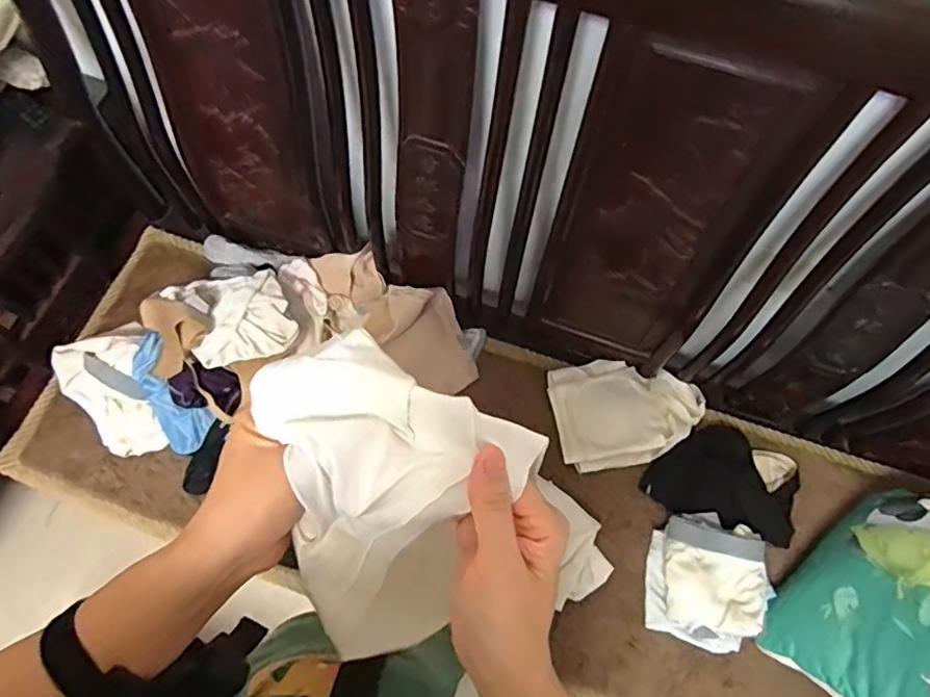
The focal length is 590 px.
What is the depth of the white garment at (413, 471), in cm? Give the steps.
Opposite edges: (484, 413), (341, 658)
True span: about 16.4 cm
Span in the image = sqrt((484 - 341)^2 + (658 - 413)^2) = 284 px
Depth = focal length * true span / span in the image = 590 * 16.4 / 284 = 34.1 cm
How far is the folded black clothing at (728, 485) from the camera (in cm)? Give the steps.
Opposite edges: (639, 480), (793, 529)
True span: about 25.8 cm
Span in the image = sqrt((793 - 639)^2 + (529 - 480)^2) = 162 px
Depth = focal length * true span / span in the image = 590 * 25.8 / 162 = 94.0 cm
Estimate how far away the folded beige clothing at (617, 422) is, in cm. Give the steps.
Opposite edges: (551, 409), (706, 409)
True span: about 25.8 cm
Span in the image = 706 - 551 = 155 px
Depth = focal length * true span / span in the image = 590 * 25.8 / 155 = 98.2 cm
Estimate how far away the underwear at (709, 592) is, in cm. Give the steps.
Opposite edges: (709, 513), (709, 652)
True span: about 20.8 cm
Span in the image = 652 - 513 = 139 px
Depth = focal length * true span / span in the image = 590 * 20.8 / 139 = 88.3 cm
